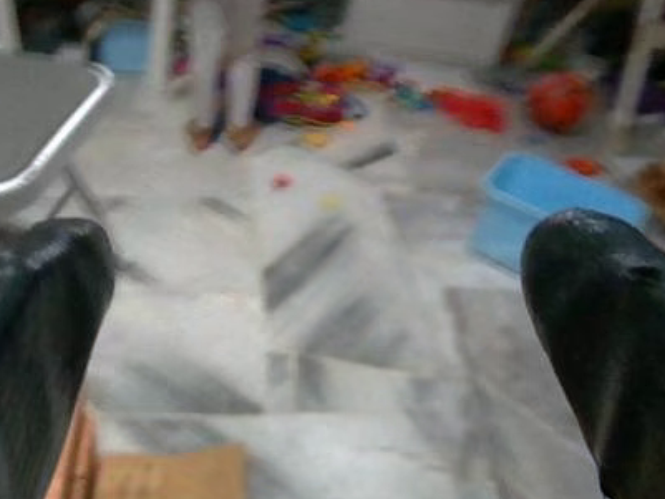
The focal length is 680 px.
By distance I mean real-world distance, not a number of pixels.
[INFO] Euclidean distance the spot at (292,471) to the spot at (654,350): 0.956 meters
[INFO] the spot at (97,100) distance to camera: 0.919 meters
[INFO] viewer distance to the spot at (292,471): 0.976 meters
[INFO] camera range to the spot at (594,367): 0.086 meters
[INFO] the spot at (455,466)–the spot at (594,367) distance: 1.010 meters
